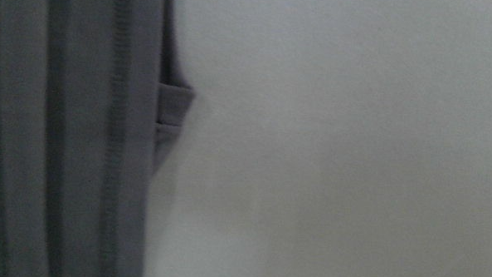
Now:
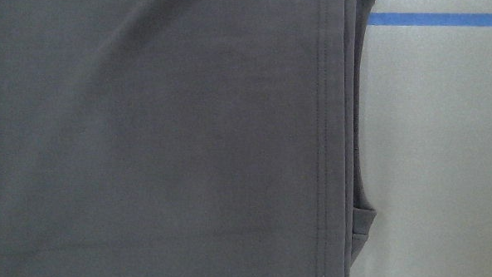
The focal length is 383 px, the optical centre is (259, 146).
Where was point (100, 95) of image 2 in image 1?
out of view
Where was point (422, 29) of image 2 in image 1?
out of view
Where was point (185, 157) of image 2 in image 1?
out of view
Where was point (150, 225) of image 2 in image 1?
out of view
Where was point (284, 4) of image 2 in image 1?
out of view
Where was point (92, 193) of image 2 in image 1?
out of view
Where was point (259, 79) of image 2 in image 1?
out of view
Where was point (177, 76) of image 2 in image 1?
out of view
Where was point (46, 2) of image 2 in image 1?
out of view
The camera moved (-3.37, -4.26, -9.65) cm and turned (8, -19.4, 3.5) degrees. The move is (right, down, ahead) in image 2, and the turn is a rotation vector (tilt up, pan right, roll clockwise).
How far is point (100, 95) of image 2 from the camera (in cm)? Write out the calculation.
In image 1: out of view, so can't triangulate
Depth ≈ 31.9 cm
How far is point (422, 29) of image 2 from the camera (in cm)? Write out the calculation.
In image 1: out of view, so can't triangulate
Depth ≈ 29.6 cm
